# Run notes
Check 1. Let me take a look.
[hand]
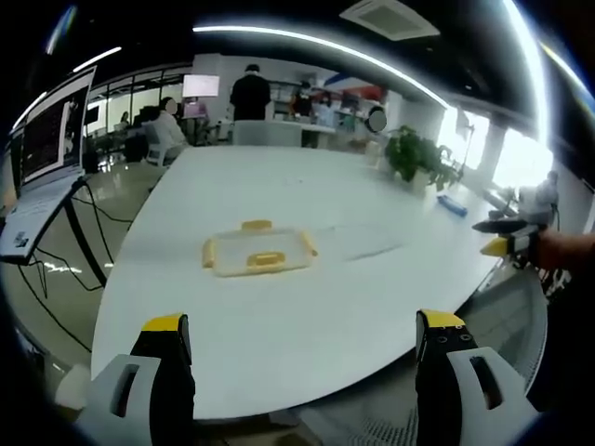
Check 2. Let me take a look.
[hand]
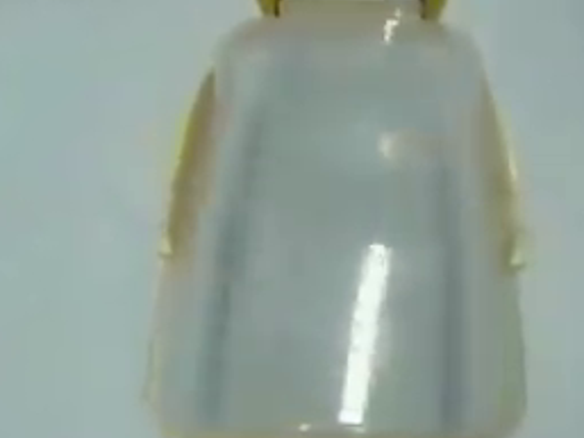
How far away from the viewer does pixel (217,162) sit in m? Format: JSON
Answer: {"value_m": 0.22}
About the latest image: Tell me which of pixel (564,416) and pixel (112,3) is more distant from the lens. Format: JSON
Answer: {"value": "pixel (112,3)"}
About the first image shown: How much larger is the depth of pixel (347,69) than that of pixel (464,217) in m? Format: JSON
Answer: {"value_m": 3.06}
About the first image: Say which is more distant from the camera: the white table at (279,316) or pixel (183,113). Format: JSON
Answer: {"value": "pixel (183,113)"}
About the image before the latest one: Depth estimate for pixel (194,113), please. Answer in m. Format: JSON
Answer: {"value_m": 2.30}
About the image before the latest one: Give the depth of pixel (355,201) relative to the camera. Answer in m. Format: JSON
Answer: {"value_m": 0.61}
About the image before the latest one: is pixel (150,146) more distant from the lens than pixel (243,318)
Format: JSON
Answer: {"value": true}
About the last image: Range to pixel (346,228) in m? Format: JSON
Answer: {"value_m": 0.20}
